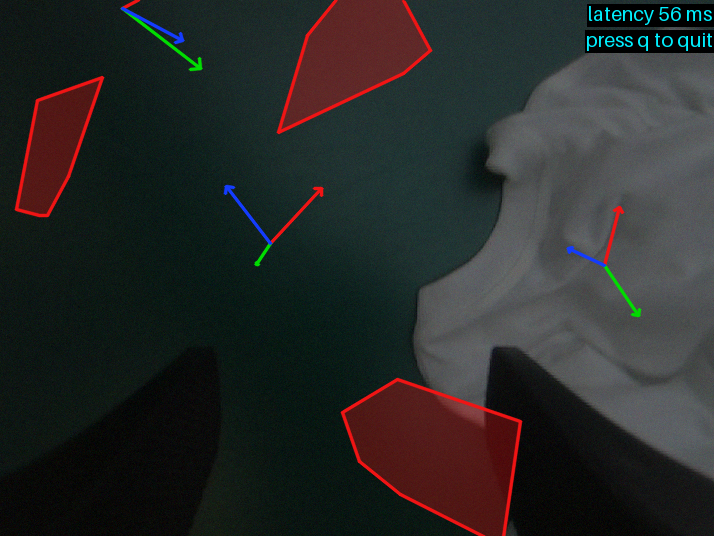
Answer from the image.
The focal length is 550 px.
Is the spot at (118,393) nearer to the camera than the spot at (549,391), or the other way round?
The spot at (549,391).

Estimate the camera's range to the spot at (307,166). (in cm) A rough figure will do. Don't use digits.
Thirty-one centimetres.

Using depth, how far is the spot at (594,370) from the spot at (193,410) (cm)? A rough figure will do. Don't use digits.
Twenty-six centimetres.

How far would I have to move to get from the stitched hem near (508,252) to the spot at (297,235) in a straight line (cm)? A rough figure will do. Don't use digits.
Twelve centimetres.

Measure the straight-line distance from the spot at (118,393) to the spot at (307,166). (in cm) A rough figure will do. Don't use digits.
Sixteen centimetres.

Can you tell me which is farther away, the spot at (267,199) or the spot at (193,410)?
The spot at (267,199).

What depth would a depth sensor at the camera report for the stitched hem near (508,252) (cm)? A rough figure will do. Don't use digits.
Thirty-one centimetres.

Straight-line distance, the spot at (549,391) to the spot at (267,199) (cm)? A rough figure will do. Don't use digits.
Twenty-three centimetres.

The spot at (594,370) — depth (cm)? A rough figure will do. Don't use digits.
Thirty centimetres.

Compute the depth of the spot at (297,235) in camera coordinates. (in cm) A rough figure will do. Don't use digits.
Thirty-one centimetres.

